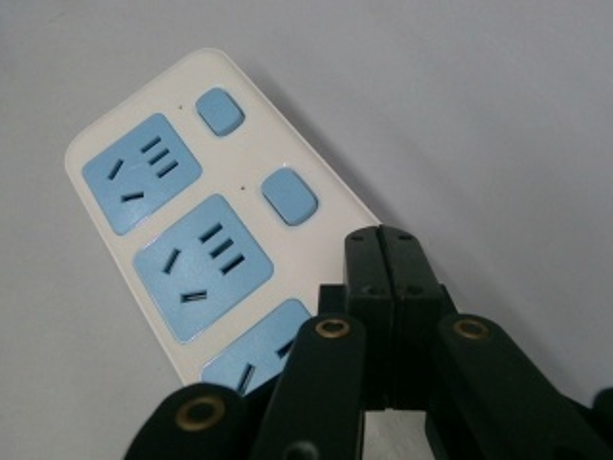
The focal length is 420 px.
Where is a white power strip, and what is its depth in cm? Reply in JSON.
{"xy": [223, 209], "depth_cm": 12.5}
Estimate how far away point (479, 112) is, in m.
0.15
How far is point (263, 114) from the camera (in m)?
0.13
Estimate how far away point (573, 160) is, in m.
0.14
